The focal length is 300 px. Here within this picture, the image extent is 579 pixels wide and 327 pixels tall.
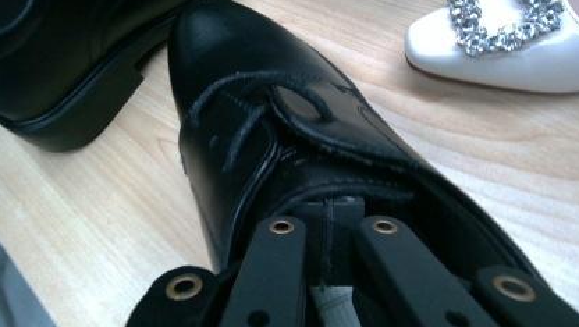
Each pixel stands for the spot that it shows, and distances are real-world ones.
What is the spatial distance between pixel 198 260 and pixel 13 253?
14.5 cm

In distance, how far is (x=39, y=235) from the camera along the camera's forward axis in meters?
0.21

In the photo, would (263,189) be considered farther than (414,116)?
No

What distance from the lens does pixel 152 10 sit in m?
0.22

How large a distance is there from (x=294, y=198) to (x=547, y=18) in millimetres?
148

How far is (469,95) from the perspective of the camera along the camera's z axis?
0.18 meters

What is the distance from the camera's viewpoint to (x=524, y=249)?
144 mm

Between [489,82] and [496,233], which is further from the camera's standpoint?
[489,82]

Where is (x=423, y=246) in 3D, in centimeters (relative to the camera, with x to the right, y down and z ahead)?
(2.9, 1.8, 6.5)

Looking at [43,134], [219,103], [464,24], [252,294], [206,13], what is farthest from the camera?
[43,134]

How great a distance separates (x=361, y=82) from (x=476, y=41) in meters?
0.07

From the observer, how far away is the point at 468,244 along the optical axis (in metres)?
0.09

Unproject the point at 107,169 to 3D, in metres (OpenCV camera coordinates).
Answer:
(-0.133, 0.004, 0.222)

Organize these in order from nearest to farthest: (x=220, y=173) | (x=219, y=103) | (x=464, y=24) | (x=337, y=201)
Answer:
(x=337, y=201)
(x=220, y=173)
(x=219, y=103)
(x=464, y=24)

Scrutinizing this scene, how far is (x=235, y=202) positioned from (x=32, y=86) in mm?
184

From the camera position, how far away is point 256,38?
0.536ft

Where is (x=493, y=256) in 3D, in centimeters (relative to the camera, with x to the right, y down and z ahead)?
(5.8, 2.7, 8.5)

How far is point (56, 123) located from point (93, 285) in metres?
0.11

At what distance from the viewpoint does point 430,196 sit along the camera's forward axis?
9.2 centimetres

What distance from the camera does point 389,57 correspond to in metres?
0.20

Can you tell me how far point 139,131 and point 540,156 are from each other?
25.6cm

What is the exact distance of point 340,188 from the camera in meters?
0.08
